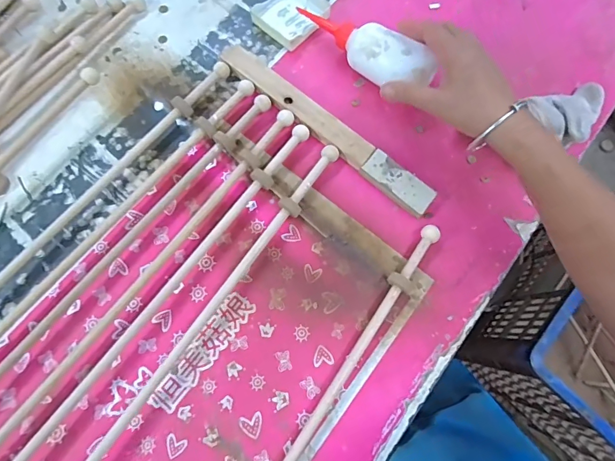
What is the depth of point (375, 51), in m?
0.44
